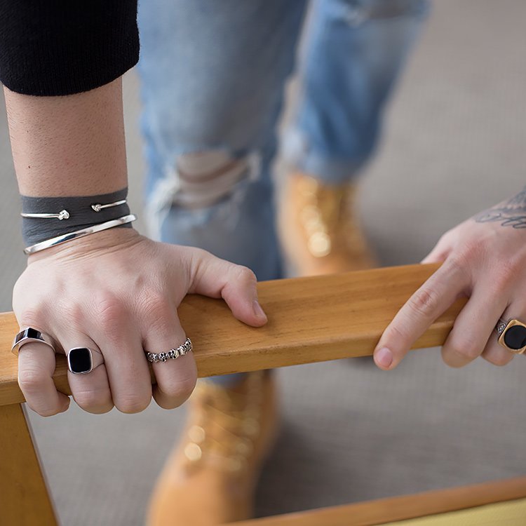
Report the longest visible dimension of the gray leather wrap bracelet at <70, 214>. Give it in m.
0.060m
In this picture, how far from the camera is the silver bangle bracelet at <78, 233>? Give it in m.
0.600m
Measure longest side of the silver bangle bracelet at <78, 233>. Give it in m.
0.067m
